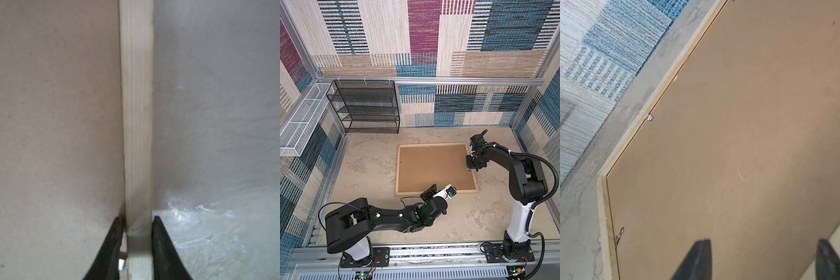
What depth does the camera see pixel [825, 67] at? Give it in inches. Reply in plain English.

The distance between the lens and pixel [825, 67] is 8.4 inches.

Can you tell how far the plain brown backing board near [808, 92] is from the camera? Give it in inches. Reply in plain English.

The plain brown backing board near [808, 92] sits 8.6 inches from the camera.

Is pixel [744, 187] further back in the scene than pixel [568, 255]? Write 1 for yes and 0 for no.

0

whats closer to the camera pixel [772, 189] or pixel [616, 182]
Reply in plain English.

Looking at pixel [772, 189] and pixel [616, 182], what sits nearer the lens is pixel [772, 189].

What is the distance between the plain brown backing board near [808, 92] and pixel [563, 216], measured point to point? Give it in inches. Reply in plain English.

The distance separating the plain brown backing board near [808, 92] and pixel [563, 216] is roughly 19.6 inches.

